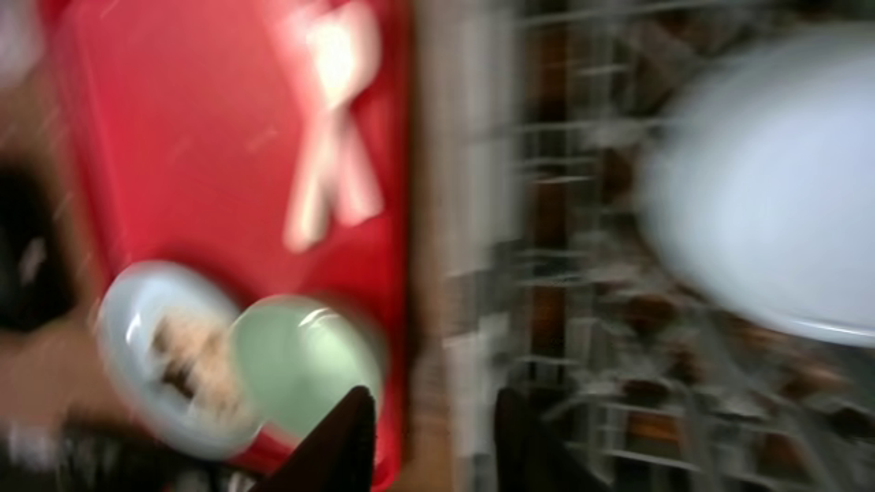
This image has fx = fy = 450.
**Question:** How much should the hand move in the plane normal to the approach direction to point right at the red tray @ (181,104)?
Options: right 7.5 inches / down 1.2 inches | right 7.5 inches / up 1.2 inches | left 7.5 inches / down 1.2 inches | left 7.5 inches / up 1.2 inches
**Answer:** left 7.5 inches / up 1.2 inches

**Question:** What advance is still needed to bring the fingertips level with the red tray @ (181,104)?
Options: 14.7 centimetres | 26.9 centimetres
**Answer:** 26.9 centimetres

